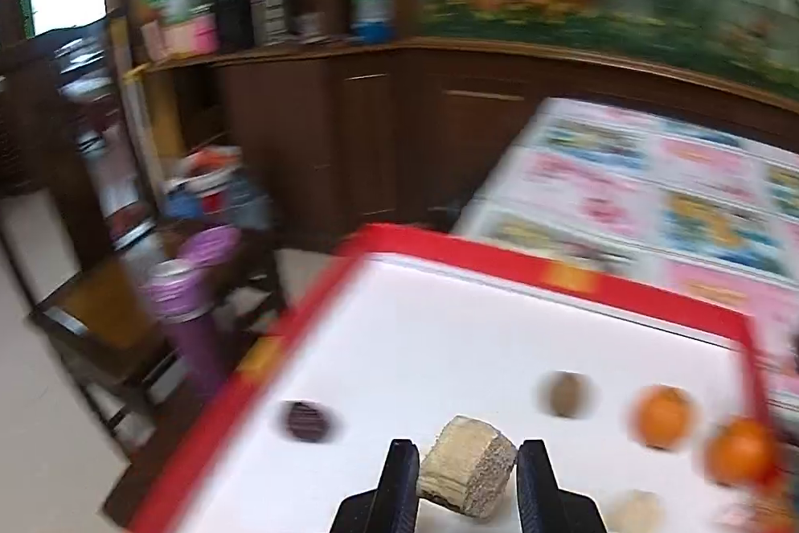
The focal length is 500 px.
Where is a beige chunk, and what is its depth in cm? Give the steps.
Location: (465, 469)
Endpoints: (449, 507), (485, 423)
Span in pixels = sqrt((485 - 449)^2 + (507 - 423)^2) = 91 px
Physical span ≈ 2.2 cm
Distance = focal length * physical span / span in pixels = 500 * 2.2 / 91 = 12.1 cm
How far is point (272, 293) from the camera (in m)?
0.935
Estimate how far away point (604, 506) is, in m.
0.209
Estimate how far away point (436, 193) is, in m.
1.595
